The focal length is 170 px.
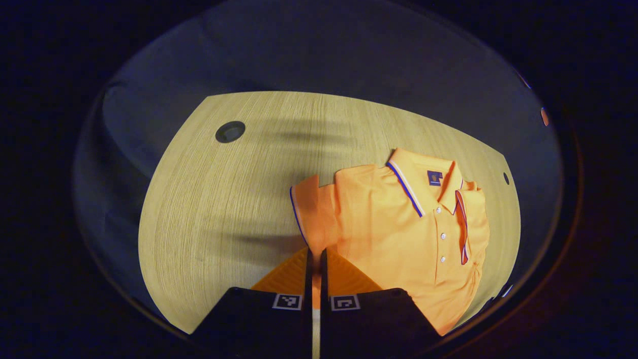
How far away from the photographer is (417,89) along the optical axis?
0.242 m

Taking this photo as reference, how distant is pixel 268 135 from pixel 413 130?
0.284 m

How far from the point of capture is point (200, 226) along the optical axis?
17.2cm

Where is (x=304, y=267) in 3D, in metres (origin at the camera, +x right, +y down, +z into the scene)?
(-0.010, 0.072, 0.101)

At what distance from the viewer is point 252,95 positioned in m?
0.293

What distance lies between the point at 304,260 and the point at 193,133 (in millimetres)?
320

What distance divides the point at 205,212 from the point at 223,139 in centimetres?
14.2

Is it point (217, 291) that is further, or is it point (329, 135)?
point (329, 135)

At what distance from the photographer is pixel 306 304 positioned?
0.190ft

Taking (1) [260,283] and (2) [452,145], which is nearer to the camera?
(1) [260,283]

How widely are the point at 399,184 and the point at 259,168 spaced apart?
205 millimetres

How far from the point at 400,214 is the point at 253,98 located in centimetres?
36.7

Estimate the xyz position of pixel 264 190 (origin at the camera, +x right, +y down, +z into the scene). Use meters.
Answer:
(-0.073, 0.017, 0.206)

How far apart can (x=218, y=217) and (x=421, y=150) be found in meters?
0.361

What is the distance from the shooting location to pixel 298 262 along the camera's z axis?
0.108 meters

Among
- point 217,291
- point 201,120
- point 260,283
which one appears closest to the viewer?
point 260,283

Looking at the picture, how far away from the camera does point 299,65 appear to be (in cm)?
23.4

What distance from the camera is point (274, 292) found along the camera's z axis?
0.068 meters

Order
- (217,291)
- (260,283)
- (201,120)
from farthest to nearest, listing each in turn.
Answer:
(201,120) > (217,291) > (260,283)

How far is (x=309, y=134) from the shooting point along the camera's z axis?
25.4 cm

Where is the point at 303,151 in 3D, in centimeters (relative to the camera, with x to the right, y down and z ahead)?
(-2.3, -4.7, 23.8)

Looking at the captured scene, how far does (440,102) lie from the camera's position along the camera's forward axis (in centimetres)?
25.5

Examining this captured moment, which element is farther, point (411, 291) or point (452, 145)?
point (452, 145)
